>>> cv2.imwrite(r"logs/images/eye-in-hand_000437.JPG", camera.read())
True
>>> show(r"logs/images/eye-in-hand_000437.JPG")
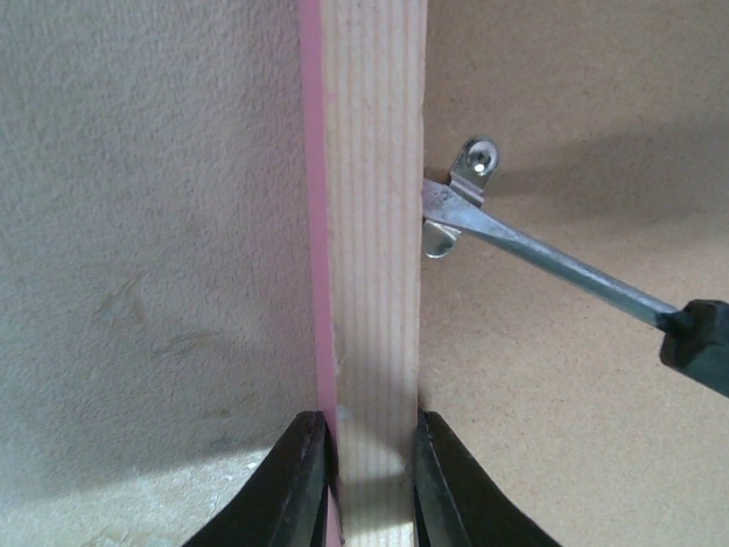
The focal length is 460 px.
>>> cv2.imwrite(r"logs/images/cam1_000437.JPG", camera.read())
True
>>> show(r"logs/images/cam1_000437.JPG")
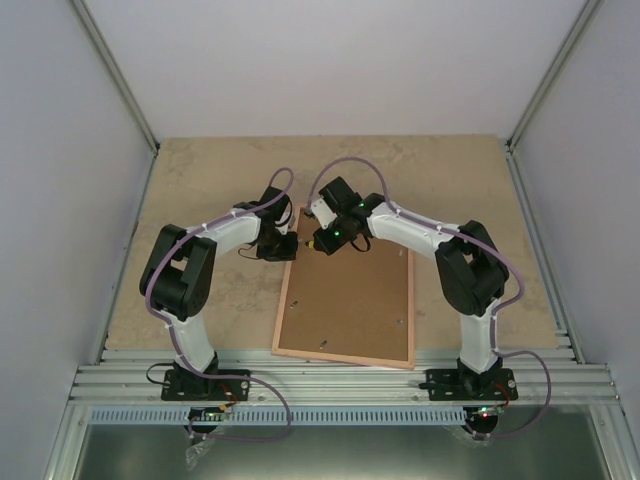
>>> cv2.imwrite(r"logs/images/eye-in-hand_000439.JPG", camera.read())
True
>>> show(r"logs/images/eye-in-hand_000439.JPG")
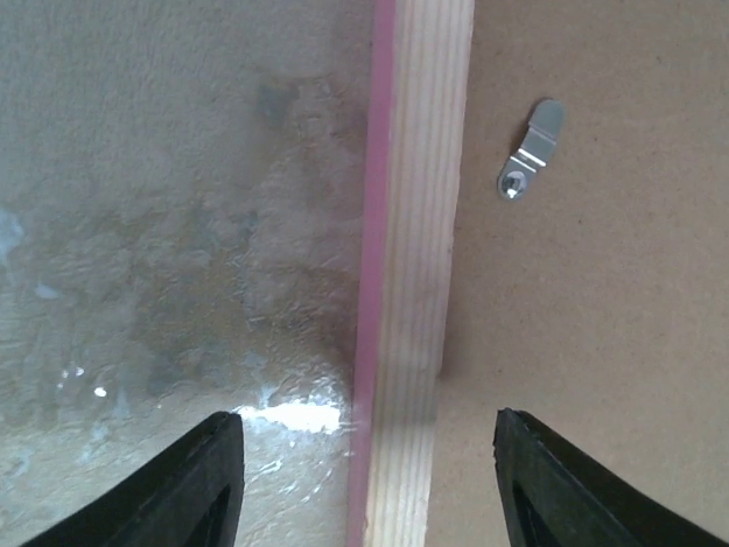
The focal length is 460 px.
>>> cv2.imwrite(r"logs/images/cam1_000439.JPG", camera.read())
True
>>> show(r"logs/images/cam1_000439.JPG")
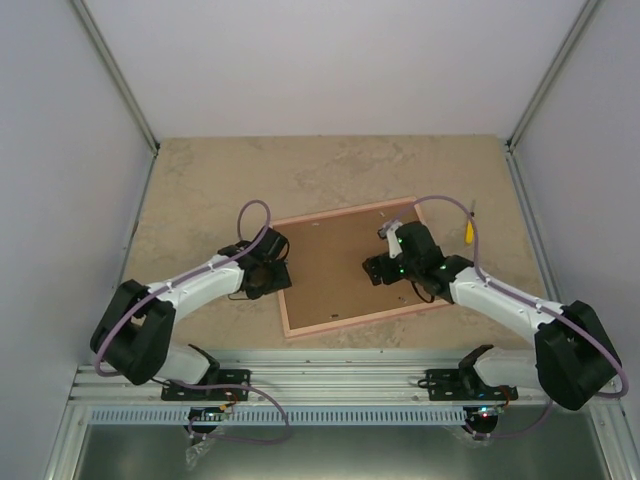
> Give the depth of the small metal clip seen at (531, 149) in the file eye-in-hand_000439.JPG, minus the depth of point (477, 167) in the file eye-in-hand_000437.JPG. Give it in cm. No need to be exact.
2 centimeters
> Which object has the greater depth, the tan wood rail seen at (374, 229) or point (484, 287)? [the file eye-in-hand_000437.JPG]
Point (484, 287)
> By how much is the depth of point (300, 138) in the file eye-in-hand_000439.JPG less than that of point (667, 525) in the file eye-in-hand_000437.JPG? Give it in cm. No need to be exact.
3 centimeters
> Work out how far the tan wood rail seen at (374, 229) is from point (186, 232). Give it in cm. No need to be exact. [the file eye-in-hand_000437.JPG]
Approx. 4 centimeters
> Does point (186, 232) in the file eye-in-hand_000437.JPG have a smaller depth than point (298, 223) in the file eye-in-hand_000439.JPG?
Yep
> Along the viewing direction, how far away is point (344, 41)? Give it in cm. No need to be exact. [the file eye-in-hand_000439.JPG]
Approx. 10 centimeters
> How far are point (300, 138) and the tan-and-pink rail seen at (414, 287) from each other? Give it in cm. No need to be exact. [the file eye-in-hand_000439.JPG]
Approx. 4 centimeters
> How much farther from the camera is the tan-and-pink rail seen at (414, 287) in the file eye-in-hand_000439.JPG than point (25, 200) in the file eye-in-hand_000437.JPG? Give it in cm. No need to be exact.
2 centimeters
